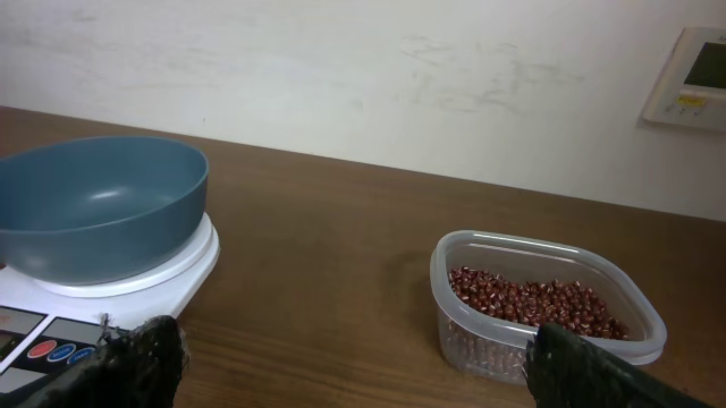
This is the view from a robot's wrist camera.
[request] Which way, and how far, should the hand shift sideways to be centered on the bowl located at (104, 194)?
1. right by 252 mm
2. left by 252 mm
[reply] 2
[request] How far in the gripper's pointing direction does the bowl located at (104, 194) lie beyond the fingertips?
1. 445 mm
2. 256 mm
[reply] 2
[request] Report the distance the scale located at (51, 312) lies ahead of the fingertips along the gripper's heading.
1. 94 mm
2. 65 mm
3. 138 mm
[reply] 3
[request] gripper to the scale located at (51, 312): go left or go right?
1. left
2. right
[reply] 1
